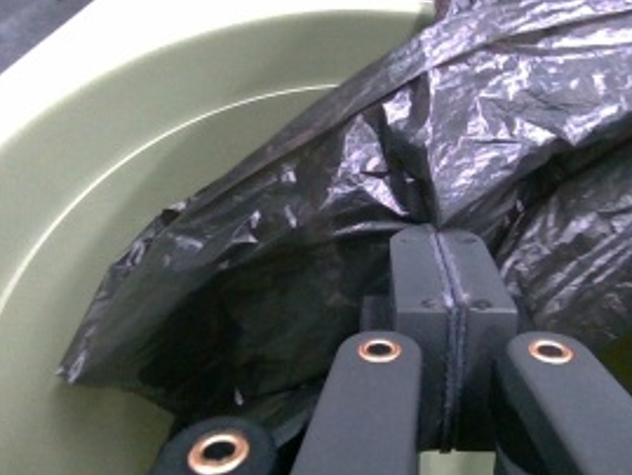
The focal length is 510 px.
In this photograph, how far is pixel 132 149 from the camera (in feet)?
0.585

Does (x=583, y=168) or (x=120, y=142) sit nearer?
(x=583, y=168)

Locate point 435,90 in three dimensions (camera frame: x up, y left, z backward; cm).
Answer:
(3.2, -2.6, -10.8)

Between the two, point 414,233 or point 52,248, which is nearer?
point 414,233

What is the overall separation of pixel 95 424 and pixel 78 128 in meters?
0.092

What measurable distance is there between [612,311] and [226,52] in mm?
144

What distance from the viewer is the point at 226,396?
0.508 ft

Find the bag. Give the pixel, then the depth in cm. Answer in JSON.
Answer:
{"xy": [546, 102], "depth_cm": 10.0}

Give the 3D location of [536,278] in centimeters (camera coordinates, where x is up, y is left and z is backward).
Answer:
(-0.8, -4.5, -9.8)

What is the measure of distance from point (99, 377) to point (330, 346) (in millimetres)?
65

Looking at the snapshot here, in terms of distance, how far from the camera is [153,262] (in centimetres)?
13.1

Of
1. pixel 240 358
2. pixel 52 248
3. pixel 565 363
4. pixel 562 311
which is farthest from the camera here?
pixel 52 248

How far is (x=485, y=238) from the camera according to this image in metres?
0.103

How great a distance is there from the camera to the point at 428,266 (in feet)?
0.287

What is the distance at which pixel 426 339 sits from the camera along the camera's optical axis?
77 millimetres

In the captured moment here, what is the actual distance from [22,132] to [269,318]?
86mm

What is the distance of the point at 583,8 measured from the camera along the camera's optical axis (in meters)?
0.108

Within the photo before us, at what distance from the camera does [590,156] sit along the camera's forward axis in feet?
0.342
